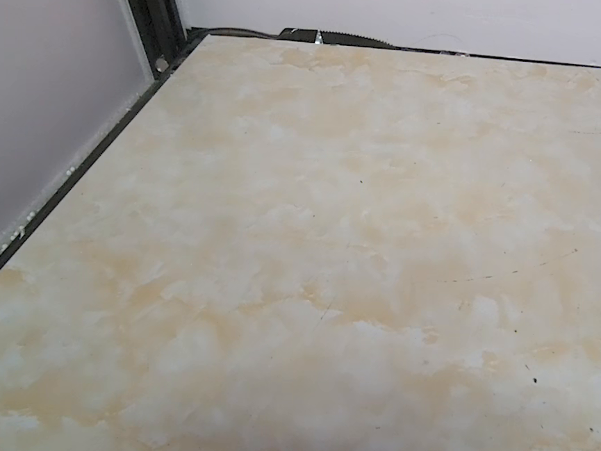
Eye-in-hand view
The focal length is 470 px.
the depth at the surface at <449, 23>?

approx. 16.1 in

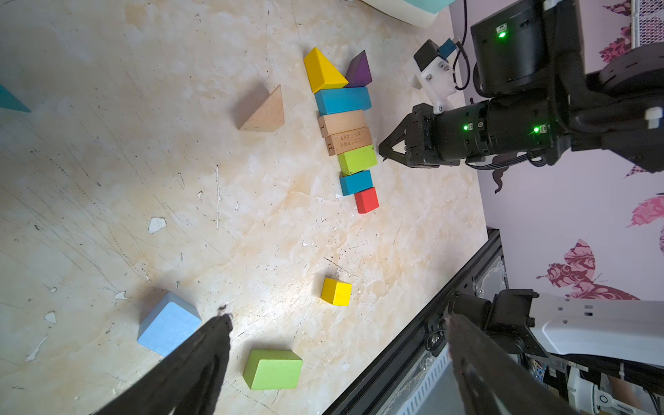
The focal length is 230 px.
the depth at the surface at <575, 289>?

approx. 22.7 in

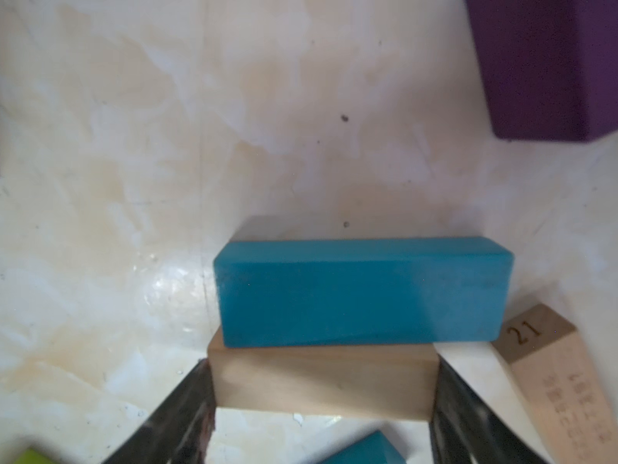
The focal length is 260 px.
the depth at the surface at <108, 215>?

approx. 3.6 in

